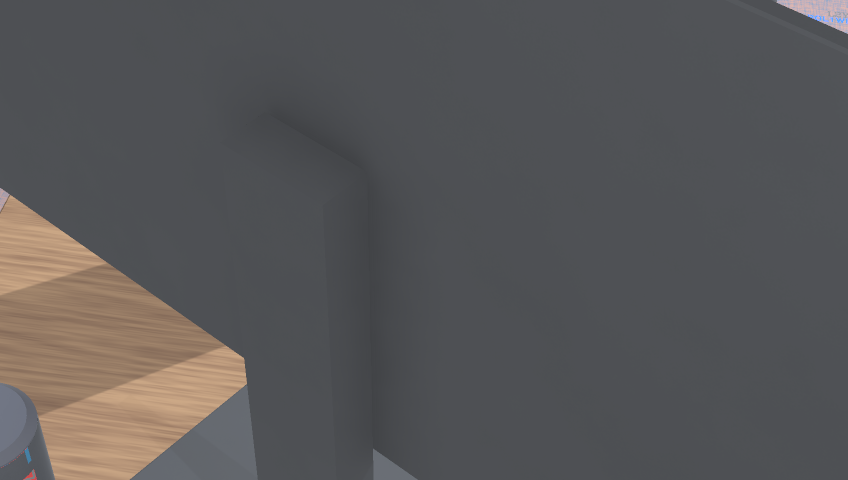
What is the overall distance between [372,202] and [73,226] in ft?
0.853

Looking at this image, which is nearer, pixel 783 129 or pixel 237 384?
pixel 783 129

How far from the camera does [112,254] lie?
764mm

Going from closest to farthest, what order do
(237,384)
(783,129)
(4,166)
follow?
(783,129)
(4,166)
(237,384)

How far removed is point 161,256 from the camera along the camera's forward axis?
727 mm

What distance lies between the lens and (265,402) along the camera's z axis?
67.6cm

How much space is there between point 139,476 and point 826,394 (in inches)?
17.25

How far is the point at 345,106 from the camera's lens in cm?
55.4

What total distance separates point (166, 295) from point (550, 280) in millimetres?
282

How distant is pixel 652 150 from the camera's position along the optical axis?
457mm

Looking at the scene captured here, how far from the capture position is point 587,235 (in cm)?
50.0

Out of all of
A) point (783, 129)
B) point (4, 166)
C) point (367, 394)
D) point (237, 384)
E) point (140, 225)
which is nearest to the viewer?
point (783, 129)

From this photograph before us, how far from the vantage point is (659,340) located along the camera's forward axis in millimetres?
505

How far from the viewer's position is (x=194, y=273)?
28.08 inches

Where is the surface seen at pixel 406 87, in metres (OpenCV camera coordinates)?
(-0.006, -0.054, 0.523)

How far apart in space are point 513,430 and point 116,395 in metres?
0.326

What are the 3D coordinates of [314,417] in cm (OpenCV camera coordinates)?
(-4.8, 7.9, 65.1)

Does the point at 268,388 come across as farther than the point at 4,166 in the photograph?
No

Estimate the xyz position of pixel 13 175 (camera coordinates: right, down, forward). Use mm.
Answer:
(-221, -35, 793)

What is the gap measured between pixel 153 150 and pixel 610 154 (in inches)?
10.76

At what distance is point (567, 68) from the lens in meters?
0.463

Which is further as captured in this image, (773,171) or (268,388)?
(268,388)

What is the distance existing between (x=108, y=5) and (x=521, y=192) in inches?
8.75
